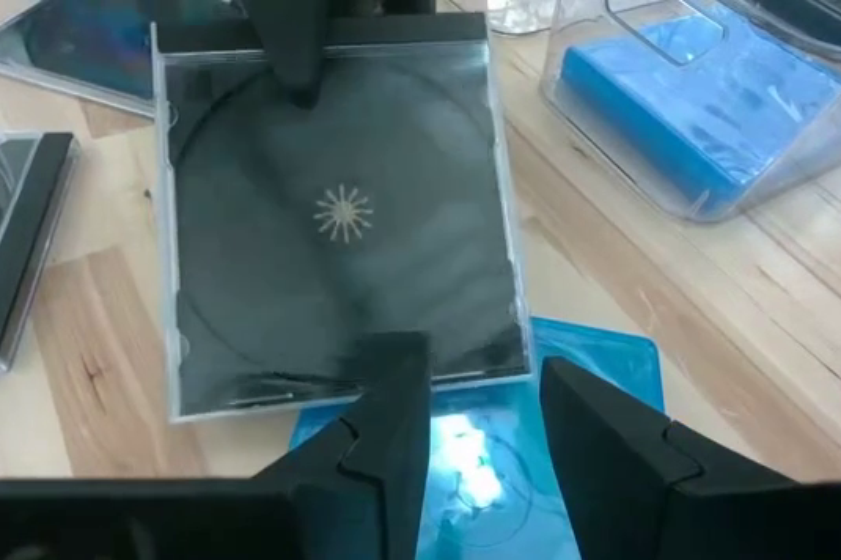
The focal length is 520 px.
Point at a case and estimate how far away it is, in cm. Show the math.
Position in the image: (337, 228)
Opposite edges: (160, 223), (510, 202)
Apparent size = sqrt((510 - 160)**2 + (223 - 202)**2) = 351 px
Real size ~ 12.1 cm
Distance from the camera = focal length * real size / apparent size = 520 * 12.1 / 351 = 17.9 cm
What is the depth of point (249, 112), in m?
0.177
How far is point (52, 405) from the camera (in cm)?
17.8
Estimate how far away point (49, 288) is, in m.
0.204
